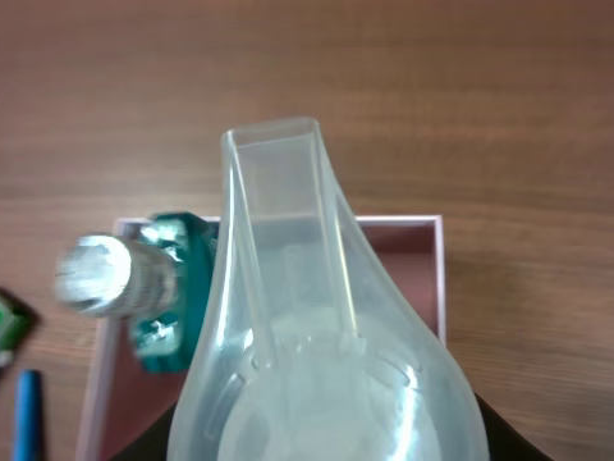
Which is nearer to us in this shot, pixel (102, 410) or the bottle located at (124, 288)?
The bottle located at (124, 288)
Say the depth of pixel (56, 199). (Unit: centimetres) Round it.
40 centimetres
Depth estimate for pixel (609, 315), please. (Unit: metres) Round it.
0.26 metres
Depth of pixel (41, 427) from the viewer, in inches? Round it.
13 inches
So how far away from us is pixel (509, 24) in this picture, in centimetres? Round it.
33 centimetres
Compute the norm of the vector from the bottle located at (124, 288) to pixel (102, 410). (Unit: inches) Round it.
5 inches
